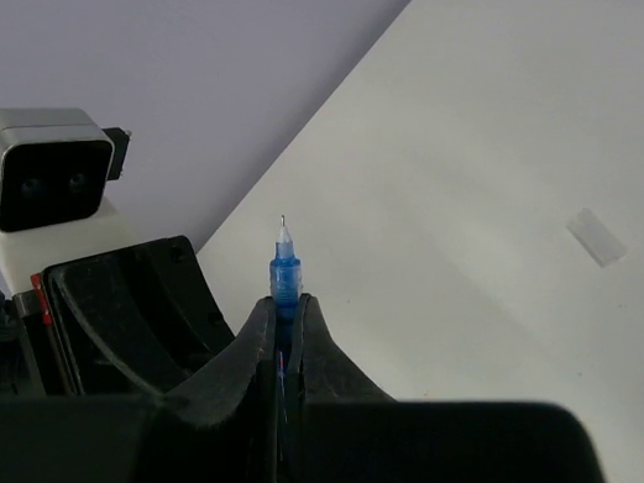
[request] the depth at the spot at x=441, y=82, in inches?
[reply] Approximately 19.5in.
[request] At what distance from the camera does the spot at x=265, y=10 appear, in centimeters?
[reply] Depth: 56.8cm.
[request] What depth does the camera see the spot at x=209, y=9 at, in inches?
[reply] I'd estimate 21.3in.
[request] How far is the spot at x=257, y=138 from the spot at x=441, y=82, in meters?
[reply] Best guess: 0.252m.
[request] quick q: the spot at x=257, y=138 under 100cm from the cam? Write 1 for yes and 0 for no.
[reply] 1
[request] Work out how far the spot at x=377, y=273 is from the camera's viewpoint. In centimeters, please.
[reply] Maybe 42.3cm.
